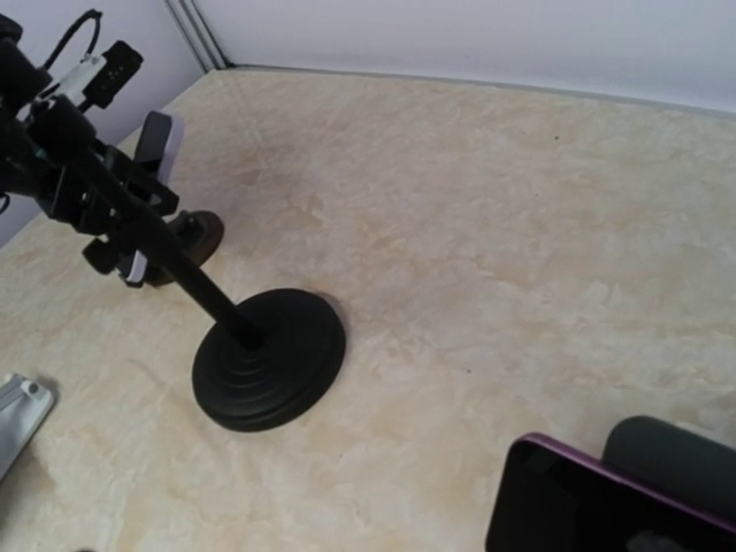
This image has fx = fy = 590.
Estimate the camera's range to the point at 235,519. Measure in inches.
12.8
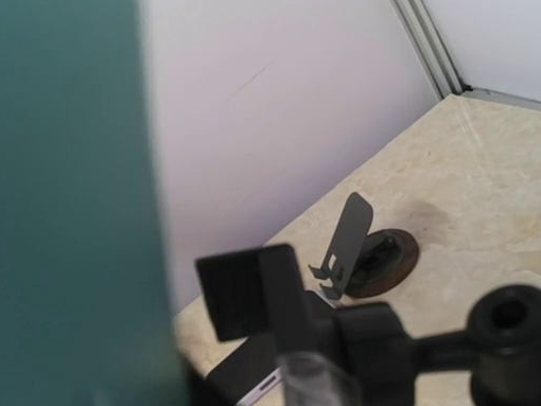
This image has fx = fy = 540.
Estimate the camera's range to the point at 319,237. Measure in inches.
25.8
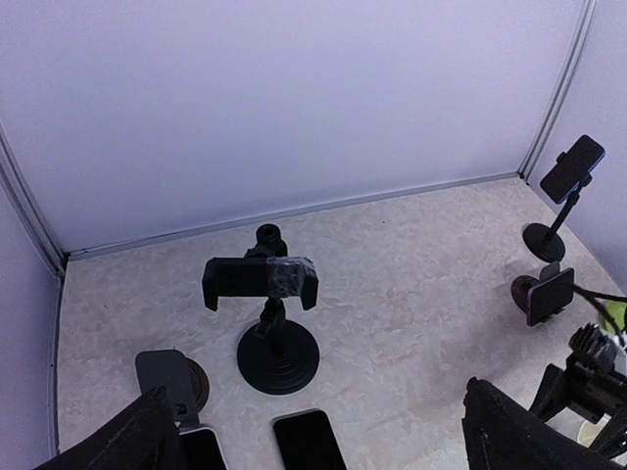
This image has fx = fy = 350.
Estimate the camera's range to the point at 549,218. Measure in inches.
28.8
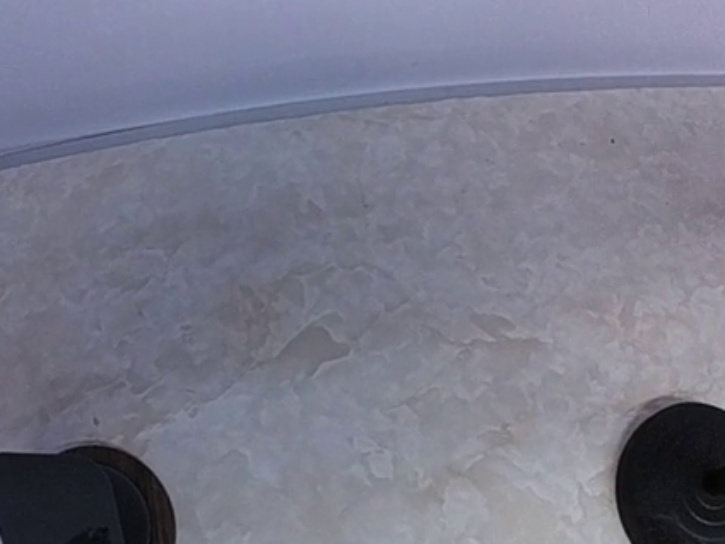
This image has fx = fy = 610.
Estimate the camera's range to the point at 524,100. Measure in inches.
19.1
